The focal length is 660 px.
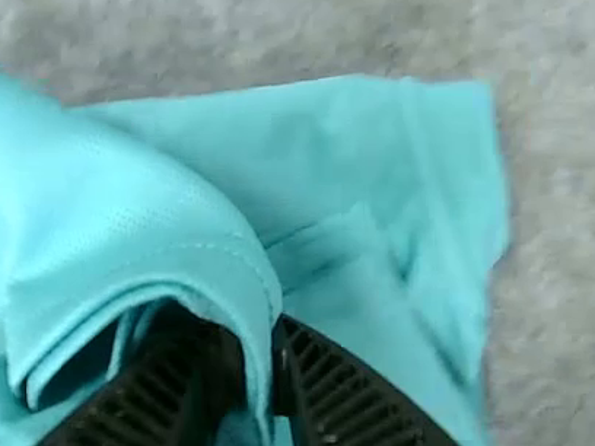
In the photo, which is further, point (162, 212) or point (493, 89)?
point (493, 89)

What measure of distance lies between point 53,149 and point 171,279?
44mm

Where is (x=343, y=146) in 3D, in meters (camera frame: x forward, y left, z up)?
(0.186, -0.013, 0.021)

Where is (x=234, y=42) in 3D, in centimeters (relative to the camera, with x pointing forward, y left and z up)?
(20.3, 2.0, 5.5)

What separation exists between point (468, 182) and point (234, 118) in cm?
7.2

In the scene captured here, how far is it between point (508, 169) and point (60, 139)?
144 mm

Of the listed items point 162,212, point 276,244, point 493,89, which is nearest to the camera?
point 162,212

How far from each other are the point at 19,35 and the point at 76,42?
0.016 metres

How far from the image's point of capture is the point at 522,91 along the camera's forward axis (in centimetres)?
22.3

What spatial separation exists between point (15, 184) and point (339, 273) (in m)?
0.086

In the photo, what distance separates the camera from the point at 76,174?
142 millimetres

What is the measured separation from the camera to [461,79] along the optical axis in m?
0.219

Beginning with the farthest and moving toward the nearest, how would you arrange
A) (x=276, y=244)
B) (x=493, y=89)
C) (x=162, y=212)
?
(x=493, y=89)
(x=276, y=244)
(x=162, y=212)

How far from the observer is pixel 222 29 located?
0.666 ft

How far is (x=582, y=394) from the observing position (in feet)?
0.735

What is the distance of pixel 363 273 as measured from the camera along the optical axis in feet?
0.599

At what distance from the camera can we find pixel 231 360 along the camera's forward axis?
0.120m

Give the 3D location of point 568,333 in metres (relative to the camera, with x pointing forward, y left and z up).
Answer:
(0.224, -0.090, -0.037)

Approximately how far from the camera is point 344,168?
0.186m

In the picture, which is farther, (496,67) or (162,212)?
(496,67)

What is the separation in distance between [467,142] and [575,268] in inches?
2.52

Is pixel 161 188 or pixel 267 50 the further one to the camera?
pixel 267 50

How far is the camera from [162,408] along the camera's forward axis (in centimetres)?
10.0
